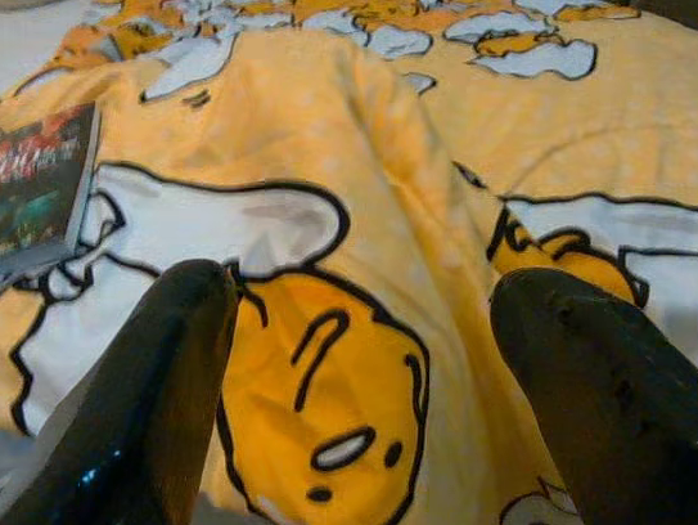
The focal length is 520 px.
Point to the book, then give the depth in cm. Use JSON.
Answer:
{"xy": [5, 192], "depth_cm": 36.8}

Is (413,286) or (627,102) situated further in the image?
(627,102)

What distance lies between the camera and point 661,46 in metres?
0.52

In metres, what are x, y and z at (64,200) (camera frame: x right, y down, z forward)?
(-0.191, -0.042, 0.339)

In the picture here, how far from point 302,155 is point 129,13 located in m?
0.77

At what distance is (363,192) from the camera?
260mm

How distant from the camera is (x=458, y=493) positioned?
237mm

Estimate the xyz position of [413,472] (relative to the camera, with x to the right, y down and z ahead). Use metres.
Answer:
(0.026, 0.085, 0.215)

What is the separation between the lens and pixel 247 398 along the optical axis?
0.24 m

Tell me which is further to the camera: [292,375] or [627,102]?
[627,102]

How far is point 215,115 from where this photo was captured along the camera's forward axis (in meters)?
0.35

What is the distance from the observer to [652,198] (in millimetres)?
335

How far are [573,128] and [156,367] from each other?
397 mm

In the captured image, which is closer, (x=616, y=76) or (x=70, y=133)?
(x=70, y=133)

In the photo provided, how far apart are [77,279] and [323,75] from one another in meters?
0.19

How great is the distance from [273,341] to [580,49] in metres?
0.46

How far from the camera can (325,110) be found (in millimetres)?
283

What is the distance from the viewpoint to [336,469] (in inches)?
8.27
